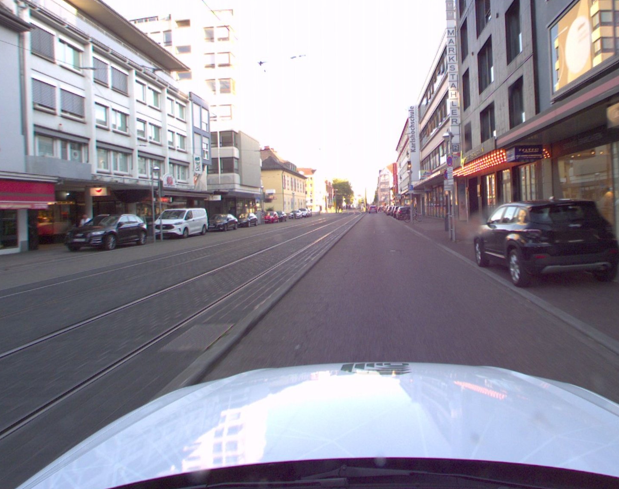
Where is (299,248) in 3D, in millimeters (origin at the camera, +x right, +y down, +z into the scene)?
(-320, 123, 15282)

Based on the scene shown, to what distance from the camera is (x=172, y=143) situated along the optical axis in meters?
36.8

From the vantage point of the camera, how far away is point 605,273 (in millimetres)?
6773

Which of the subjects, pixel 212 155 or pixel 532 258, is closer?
pixel 532 258

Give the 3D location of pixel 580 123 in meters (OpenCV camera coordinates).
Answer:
(7.29, -3.19, 10.09)

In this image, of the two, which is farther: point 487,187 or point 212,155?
point 212,155

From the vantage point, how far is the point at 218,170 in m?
55.9

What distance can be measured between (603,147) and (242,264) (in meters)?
11.4

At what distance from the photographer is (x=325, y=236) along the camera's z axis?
20462 mm

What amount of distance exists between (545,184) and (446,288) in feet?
32.7

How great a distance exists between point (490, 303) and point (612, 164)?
279 inches

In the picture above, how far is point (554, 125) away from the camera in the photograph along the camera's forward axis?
33.7 feet

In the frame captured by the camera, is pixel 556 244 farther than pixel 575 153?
No

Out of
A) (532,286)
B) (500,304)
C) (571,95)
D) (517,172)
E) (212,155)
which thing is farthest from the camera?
(212,155)

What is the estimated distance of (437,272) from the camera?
913cm

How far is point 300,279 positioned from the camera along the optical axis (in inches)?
346

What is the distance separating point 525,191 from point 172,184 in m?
25.7

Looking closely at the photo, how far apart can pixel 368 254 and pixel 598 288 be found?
7.20 m

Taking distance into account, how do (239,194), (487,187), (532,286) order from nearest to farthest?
(532,286)
(487,187)
(239,194)

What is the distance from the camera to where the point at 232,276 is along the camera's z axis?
9510 mm

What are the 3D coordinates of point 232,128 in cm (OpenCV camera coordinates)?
(-922, -1395, 5150)

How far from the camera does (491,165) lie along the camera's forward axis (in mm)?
21131

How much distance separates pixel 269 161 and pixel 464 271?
70767 mm
